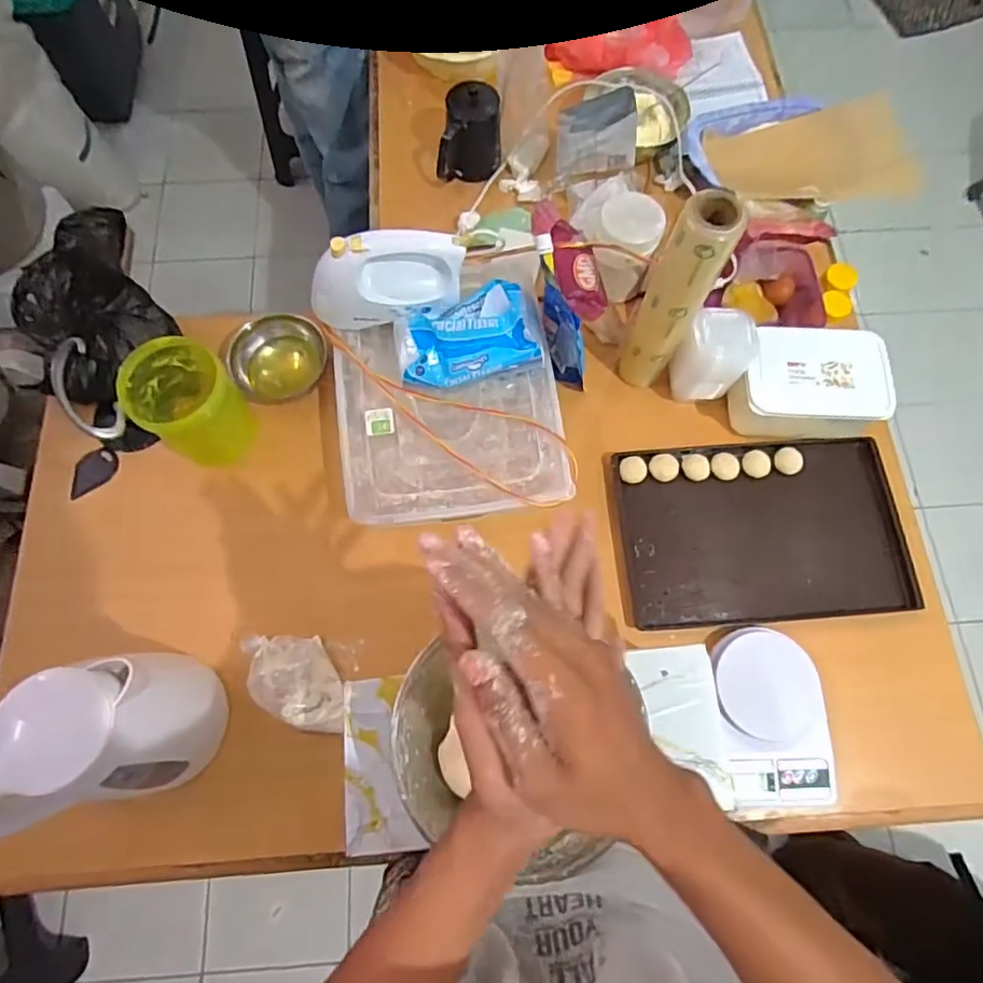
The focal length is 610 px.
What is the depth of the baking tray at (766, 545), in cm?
81.0
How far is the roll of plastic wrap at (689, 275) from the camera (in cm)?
74.5
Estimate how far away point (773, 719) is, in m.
0.711
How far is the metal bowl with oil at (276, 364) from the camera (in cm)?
84.5
